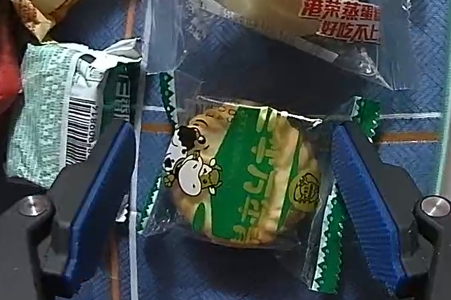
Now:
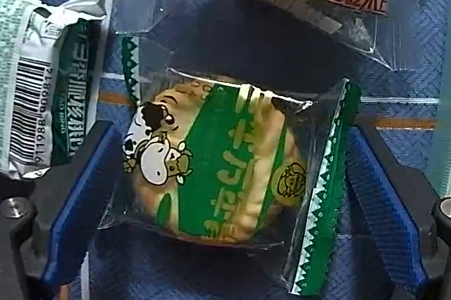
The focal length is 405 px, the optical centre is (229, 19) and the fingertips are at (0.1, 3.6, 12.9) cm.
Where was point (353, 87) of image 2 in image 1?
[368, 104]
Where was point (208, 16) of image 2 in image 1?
[231, 50]
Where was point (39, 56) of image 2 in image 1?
[86, 96]
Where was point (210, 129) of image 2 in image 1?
[235, 146]
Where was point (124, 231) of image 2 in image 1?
[167, 238]
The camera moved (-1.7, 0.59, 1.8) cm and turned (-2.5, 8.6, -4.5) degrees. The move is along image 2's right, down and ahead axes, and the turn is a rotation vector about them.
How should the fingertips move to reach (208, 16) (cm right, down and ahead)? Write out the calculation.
Same point in image 1: (231, 50)
Lens distortion: small
Corrected for the turn = (231, 50) rotated by (2.5, -8.6, 4.5) degrees = (168, 30)
Shift in x = 168 - 208 = -40 px
Pixels from centre = 168 - 229 = -61 px
Depth = (focal length × move right - pixels from centre × move ahead) / shift = (405 × (-1.7) - (-61) × 1.8) / (-40) = (-688.5 - (-109.8)) / (-40) = -578.7 / (-40) = 14.5 cm
Right of the camera = (x - centre x) × depth / focal length = (208 - 229) × 14.5 / 405 = -0.8 cm
Down from the camera = (y - centre y) × depth / focal length = (16 - 19) × 14.5 / 405 = -0.1 cm
Offset = (right, down, depth) - fingertips = (-0.8, -0.1, 14.5) - (0.1, 3.6, 12.9) = (-0.9, -3.7, 1.6) cm
Would the fingertips close on that exact spot? no
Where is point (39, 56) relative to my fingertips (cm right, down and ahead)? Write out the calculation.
Same point in image 1: (86, 96)
Lens distortion: too large to triangulate
Depth ≈ 11.4 cm
Right of the camera ≈ -5.8 cm
Down from the camera ≈ 1.1 cm
Offset = (right, down, depth) - fingertips = (-5.8, 1.1, 11.4) - (0.1, 3.6, 12.9) = (-5.9, -2.5, -1.5) cm
Would the fingertips close on that exact spot? no
